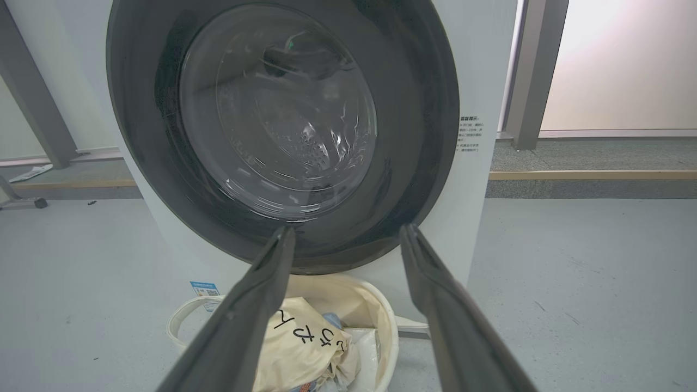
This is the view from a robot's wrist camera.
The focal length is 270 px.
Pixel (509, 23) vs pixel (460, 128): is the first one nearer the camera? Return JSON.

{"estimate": true}

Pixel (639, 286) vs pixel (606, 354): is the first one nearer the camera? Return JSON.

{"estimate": false}

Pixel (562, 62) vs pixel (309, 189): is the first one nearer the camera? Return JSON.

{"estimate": false}

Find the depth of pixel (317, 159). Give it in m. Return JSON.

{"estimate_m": 0.448}

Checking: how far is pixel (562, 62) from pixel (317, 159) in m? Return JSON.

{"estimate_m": 1.233}

